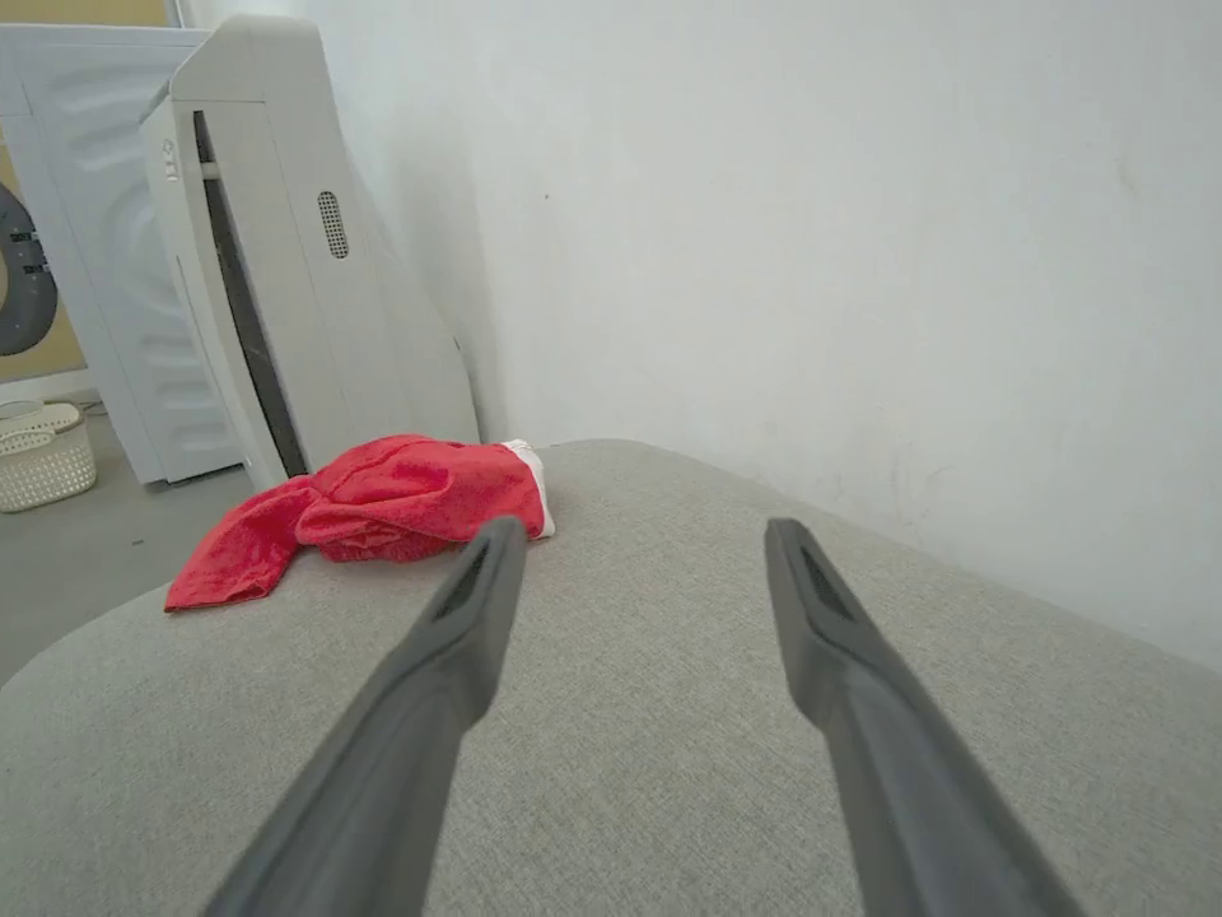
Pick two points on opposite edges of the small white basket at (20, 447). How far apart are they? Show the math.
True size ~ 22.6 cm
Endpoints: (8, 403), (38, 507)
Size in the image = sqrt((38 - 8)**2 + (507 - 403)**2) = 108 px
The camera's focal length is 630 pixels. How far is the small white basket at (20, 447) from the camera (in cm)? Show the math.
Distance from the camera = focal length * true size / size in the image = 630 * 22.6 / 108 = 131.8 cm
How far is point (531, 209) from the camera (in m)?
0.858
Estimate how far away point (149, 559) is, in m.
1.159
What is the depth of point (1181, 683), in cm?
29.1
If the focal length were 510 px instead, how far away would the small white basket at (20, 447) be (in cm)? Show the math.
Distance from the camera = focal length * true size / size in the image = 510 * 22.6 / 108 = 106.7 cm
